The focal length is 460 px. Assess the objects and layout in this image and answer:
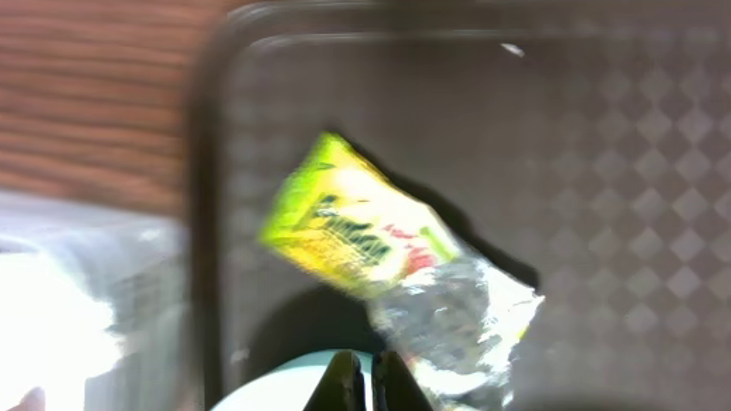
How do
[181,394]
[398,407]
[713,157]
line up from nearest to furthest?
[398,407] → [713,157] → [181,394]

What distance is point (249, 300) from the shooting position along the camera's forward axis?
22.4cm

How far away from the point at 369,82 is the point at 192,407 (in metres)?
0.179

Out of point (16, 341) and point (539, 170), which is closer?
point (539, 170)

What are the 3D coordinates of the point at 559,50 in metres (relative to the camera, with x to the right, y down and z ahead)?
(0.084, -0.067, 0.198)

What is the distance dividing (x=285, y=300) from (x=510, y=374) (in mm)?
112

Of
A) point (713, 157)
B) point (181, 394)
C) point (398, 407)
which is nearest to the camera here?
point (398, 407)

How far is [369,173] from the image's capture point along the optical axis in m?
0.208

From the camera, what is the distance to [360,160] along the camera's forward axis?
0.693 feet

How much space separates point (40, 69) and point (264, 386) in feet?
0.631

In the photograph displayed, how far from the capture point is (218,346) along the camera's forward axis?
0.738ft

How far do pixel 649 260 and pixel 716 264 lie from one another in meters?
0.028

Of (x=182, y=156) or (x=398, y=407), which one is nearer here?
(x=398, y=407)

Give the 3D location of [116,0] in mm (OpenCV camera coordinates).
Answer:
(-121, -99, 221)

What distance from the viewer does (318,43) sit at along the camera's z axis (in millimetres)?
210

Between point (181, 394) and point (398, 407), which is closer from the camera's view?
point (398, 407)

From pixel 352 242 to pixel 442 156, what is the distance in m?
0.056

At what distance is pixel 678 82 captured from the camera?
0.634 feet

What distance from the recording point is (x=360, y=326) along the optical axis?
21.9 cm

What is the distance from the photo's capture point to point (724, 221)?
0.643 ft

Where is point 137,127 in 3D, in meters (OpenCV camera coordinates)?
(-0.112, -0.038, 0.224)

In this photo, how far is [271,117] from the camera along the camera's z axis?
0.708 feet

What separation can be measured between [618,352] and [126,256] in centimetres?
21.4
